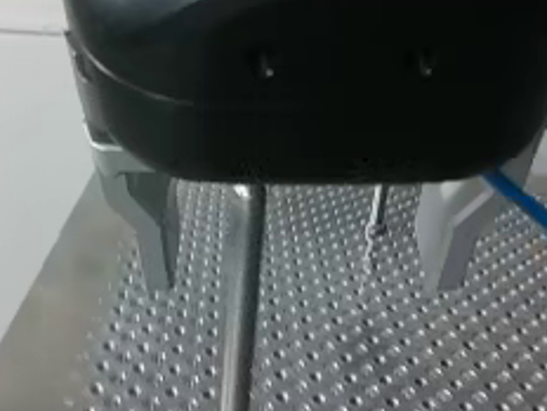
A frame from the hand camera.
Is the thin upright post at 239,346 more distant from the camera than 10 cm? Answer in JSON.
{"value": true}
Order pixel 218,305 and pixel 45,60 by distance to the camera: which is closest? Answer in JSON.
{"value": "pixel 218,305"}
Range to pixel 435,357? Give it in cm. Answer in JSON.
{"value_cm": 43.2}
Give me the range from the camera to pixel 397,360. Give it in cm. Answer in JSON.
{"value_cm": 42.7}
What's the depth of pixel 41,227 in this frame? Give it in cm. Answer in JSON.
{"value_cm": 124.3}
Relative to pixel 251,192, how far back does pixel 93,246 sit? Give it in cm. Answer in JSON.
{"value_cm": 29.4}
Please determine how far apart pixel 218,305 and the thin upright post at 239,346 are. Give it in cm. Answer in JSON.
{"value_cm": 21.2}
